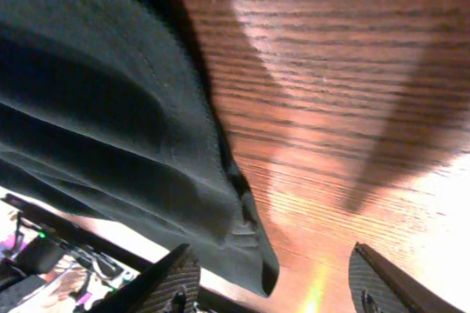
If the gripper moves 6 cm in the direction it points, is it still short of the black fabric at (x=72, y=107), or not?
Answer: No.
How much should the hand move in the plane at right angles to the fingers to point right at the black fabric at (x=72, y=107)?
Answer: Left by 6.9 cm, up by 4.6 cm.
